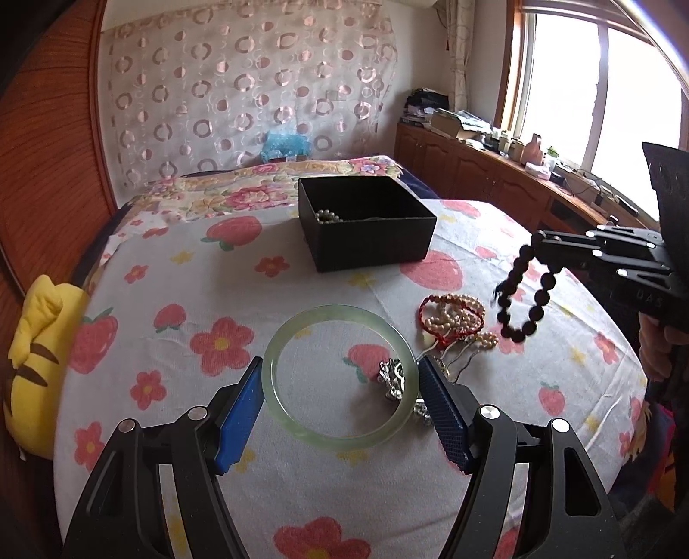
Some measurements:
**For the point at (x=165, y=300) and the point at (x=380, y=366), which is farther from the camera?**
The point at (x=165, y=300).

**What's the range from the camera to the point at (x=231, y=105) in millimetres? No need to be exact.**
1448 millimeters.

**What depth would a depth sensor at the camera report for the point at (x=305, y=207) in millimetres? No need to be exact.**
289 millimeters.

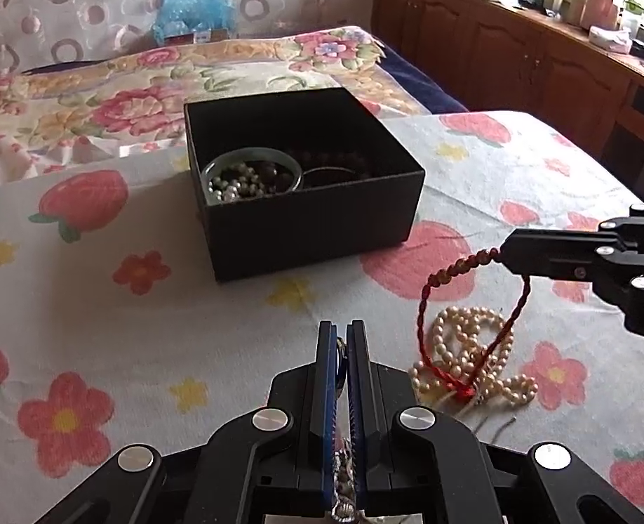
**For the point at (x=175, y=7) and the point at (x=595, y=44), which is farther from the camera?**
The point at (x=175, y=7).

**What's the range from the camera to the point at (x=129, y=271) in millimetres? No need to be exact.**
249 millimeters.

**What depth would a depth sensor at the camera report for the point at (x=69, y=99) in millimetres? No need to be exact.**
1006 millimeters.

